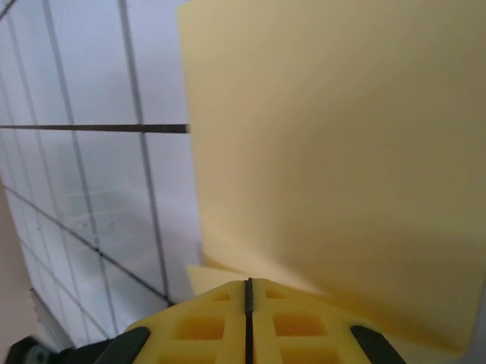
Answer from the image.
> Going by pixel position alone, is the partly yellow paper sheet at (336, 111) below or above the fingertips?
above
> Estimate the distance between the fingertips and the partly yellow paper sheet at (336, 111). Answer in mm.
60
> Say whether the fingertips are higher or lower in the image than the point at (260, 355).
higher
